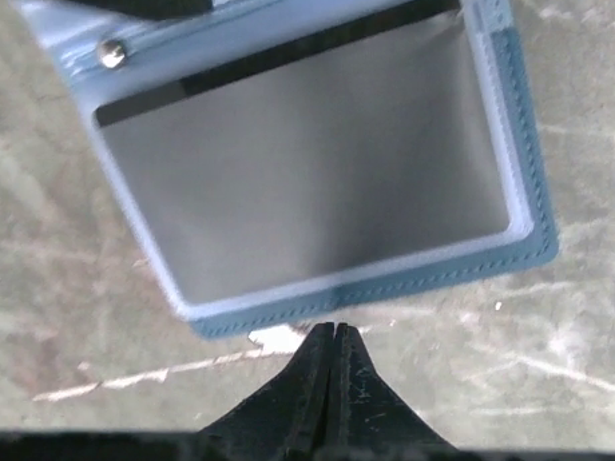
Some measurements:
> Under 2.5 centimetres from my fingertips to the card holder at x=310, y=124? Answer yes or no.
no
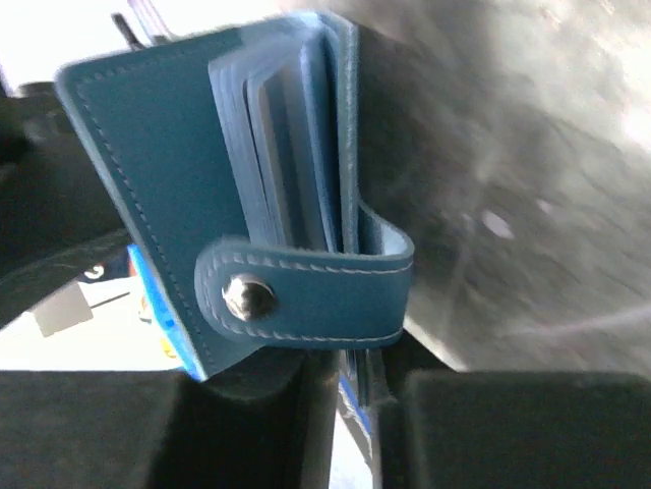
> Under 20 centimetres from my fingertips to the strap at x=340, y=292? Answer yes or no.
yes
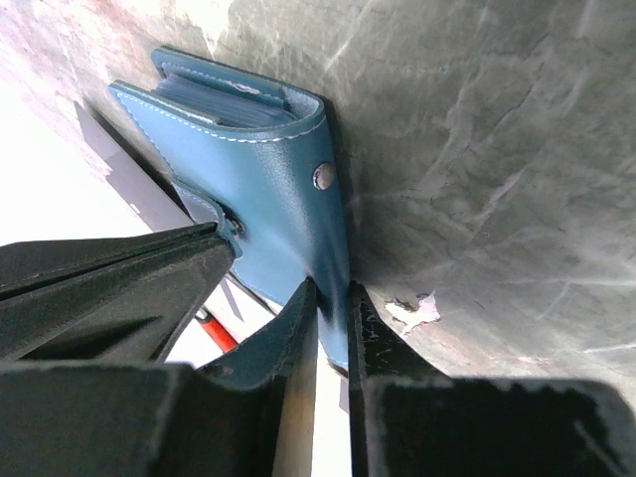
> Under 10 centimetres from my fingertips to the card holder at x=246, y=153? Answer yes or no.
yes
